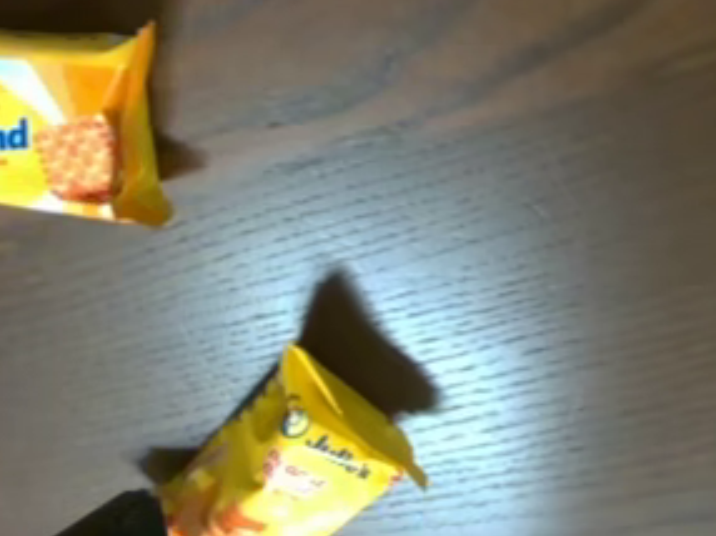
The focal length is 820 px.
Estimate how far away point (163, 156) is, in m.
0.250
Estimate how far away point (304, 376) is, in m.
0.256
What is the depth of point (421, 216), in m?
0.251
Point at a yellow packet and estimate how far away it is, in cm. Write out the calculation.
Location: (38, 96)
Opposite edges: (35, 33), (35, 209)
Size in pixels = 209 - 33 = 176 px
True size ≈ 4.9 cm
Distance from the camera = focal length · true size / size in pixels = 820 · 4.9 / 176 = 22.8 cm
